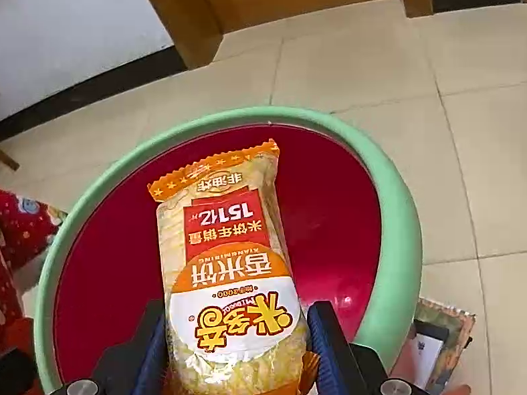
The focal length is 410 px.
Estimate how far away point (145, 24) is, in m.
1.50
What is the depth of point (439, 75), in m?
1.02
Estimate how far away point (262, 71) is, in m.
1.39
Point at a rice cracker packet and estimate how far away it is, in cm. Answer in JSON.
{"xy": [236, 321], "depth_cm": 10.4}
